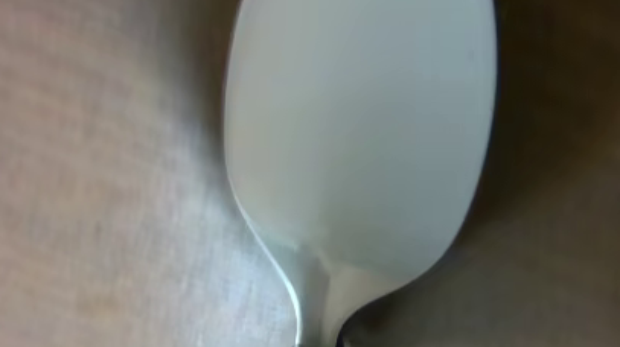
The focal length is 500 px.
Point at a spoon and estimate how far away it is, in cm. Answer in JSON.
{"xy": [360, 70], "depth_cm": 6.8}
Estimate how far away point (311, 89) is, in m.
0.07
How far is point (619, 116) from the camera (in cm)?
6.7
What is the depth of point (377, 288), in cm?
8.9
